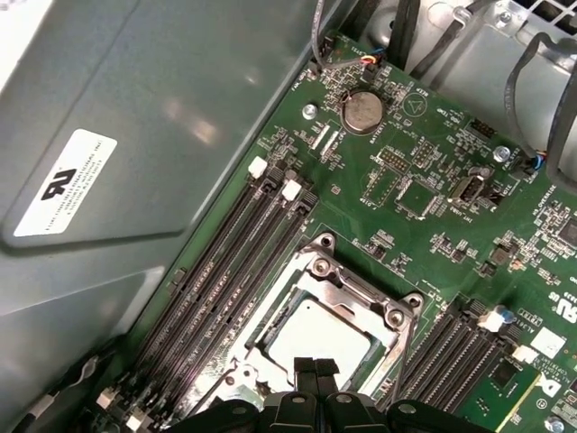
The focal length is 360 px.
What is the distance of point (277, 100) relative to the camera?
0.626ft

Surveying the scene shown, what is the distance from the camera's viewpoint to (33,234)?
8.9 cm

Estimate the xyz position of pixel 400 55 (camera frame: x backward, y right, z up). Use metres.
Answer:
(-0.195, 0.062, 0.091)

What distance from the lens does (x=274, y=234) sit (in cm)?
19.2

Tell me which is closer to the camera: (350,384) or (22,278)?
(22,278)

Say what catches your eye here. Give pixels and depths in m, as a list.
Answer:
- cpu cover [352, 290]: 0.184 m

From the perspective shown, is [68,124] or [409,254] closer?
[68,124]

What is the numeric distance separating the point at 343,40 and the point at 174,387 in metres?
0.212

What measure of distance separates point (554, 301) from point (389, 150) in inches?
4.50

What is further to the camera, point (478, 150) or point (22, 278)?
point (478, 150)

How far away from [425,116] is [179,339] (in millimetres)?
180

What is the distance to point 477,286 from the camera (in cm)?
18.3

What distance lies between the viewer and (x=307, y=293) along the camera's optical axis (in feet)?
0.615

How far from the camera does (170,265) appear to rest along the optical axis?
0.202 metres

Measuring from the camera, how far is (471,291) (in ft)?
0.602

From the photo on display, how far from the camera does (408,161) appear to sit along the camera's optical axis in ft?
0.609

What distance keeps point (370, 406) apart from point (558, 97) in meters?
0.190

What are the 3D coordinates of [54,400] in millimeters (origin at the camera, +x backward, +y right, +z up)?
(-169, -113, -86)
